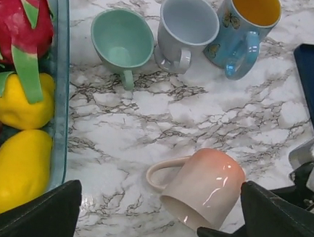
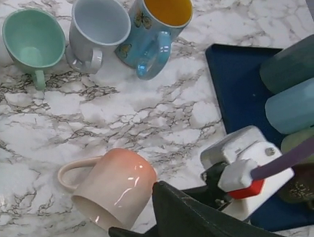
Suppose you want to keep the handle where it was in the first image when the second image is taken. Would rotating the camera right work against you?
yes
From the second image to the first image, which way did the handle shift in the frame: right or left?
right
